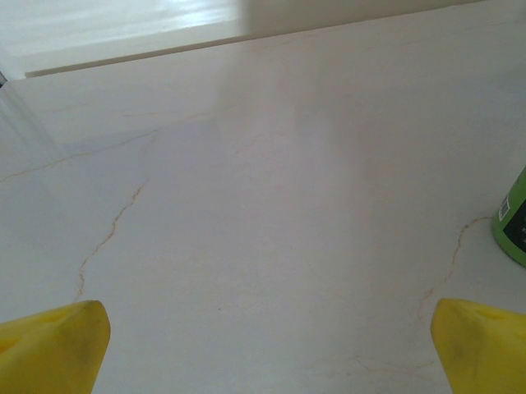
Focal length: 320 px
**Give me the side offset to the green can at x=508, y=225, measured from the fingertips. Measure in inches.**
4.6 inches to the right

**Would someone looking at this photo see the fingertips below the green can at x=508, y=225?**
Yes

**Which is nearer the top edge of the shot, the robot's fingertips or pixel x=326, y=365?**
The robot's fingertips

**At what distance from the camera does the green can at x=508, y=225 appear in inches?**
About 6.1 inches

